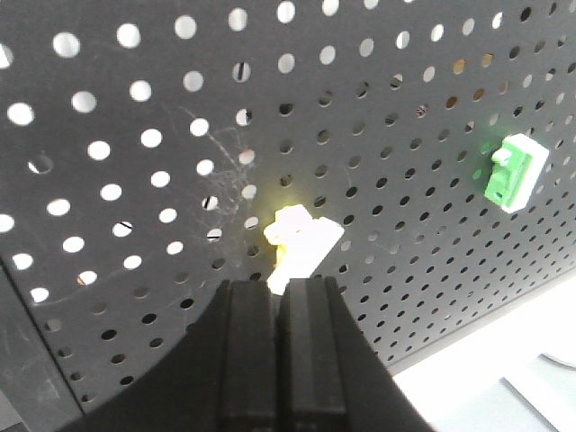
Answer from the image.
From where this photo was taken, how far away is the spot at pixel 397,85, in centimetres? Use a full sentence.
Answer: Seen from the camera, the spot at pixel 397,85 lies at a depth of 18.3 centimetres.
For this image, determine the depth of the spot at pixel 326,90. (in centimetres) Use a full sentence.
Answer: The estimated depth of the spot at pixel 326,90 from the camera is 16.9 centimetres.
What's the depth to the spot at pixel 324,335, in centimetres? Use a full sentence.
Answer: Along the camera's viewing axis, the spot at pixel 324,335 is 8.6 centimetres out.
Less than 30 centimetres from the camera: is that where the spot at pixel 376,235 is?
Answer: Yes.
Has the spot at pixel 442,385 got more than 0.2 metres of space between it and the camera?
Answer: Yes.
